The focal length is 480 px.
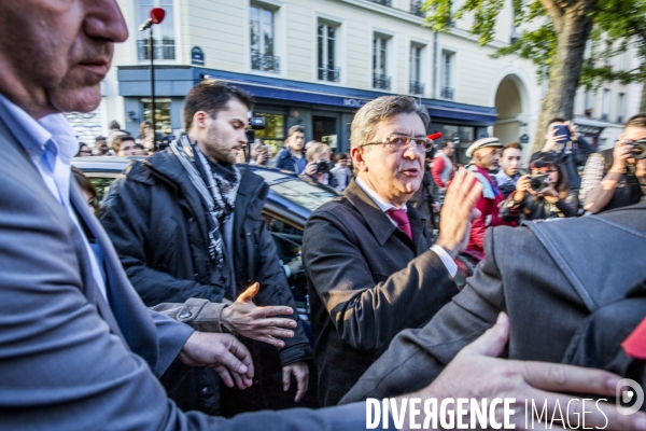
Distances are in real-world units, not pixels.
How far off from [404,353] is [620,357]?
18.0 inches

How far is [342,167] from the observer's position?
316 inches

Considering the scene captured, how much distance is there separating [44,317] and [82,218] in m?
0.49

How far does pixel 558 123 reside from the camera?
517 cm

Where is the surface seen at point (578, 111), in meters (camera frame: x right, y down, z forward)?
(14.42, -5.86, 26.83)

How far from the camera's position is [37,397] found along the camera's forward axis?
69 centimetres

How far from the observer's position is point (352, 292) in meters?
1.65

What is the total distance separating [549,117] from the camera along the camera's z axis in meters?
8.44

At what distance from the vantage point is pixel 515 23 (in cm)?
1098

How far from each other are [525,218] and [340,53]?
44.6 ft

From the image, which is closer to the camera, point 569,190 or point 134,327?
point 134,327

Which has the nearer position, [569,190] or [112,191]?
[112,191]

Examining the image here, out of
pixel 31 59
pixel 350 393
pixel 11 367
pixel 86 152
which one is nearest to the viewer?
pixel 11 367

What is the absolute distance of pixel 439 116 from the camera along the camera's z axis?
64.3 ft

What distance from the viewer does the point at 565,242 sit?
871 mm

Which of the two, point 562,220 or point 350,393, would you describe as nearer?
point 562,220

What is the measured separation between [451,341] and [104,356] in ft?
2.22

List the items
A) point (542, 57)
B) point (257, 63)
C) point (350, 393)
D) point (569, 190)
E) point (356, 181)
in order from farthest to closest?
point (257, 63) > point (542, 57) > point (569, 190) > point (356, 181) > point (350, 393)

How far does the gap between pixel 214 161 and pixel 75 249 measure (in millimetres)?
1837

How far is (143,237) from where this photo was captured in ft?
7.54

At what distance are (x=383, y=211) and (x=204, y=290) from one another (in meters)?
0.89

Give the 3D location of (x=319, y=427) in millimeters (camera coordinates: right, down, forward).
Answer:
(-7, 387, 871)

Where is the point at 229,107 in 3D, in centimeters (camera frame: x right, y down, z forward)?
(-54, -62, 274)
